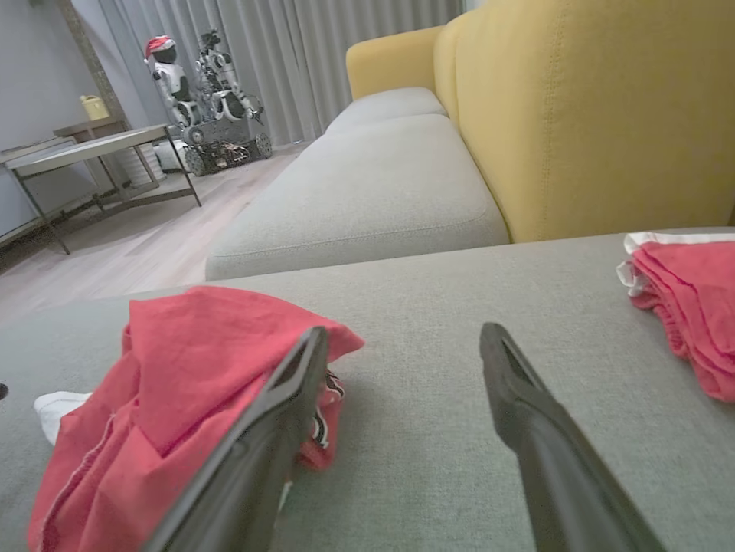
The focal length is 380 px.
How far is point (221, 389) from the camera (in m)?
0.162
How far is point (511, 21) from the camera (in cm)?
58.5
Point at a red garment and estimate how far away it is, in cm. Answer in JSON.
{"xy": [209, 338], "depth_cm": 17.8}
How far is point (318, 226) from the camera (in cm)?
67.6
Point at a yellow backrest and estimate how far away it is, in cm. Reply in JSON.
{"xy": [614, 87], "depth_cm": 45.8}
